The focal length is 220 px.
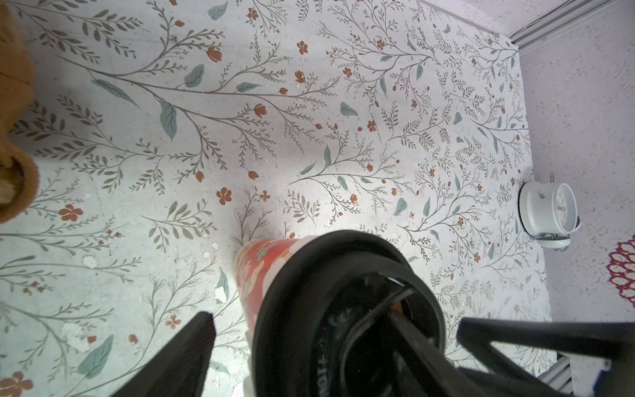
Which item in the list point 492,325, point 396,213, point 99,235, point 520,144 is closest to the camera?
point 492,325

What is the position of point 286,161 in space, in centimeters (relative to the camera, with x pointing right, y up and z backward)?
(-1.8, 3.7, -25.2)

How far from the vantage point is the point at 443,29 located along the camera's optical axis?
1.206ft

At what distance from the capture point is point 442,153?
35.2 centimetres

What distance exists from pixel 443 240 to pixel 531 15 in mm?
525

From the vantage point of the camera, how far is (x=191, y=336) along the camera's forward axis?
0.247ft

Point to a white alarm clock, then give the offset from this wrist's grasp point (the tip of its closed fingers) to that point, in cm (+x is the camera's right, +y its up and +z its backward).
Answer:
(550,213), offset (50.8, 1.8, -35.7)

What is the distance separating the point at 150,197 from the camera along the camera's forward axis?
20.2 cm

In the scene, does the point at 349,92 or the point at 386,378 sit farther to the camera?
the point at 349,92

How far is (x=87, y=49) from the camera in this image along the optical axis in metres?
0.19

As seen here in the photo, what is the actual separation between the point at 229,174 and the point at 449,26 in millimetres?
433

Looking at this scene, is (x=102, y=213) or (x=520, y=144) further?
(x=520, y=144)

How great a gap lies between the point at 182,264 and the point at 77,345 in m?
0.09

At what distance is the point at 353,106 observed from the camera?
29.1 centimetres

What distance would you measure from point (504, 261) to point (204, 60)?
21.76 inches

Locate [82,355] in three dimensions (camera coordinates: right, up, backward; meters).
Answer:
(-0.179, -0.122, -0.180)

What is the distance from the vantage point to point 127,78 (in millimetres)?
199

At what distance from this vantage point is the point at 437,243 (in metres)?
0.34

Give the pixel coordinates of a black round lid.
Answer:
(292,309)
